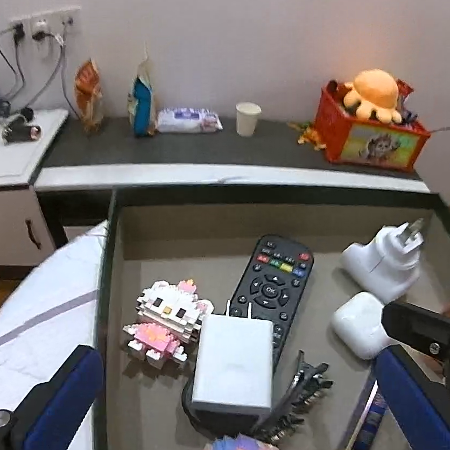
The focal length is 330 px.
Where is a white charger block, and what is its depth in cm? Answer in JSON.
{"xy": [233, 373], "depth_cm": 16.1}
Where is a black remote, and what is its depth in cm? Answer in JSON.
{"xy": [272, 283], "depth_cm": 23.0}
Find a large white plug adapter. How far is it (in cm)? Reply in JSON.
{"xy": [383, 266], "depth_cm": 22.9}
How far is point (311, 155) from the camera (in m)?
0.968
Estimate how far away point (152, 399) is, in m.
0.182
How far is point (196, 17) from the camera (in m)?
0.788
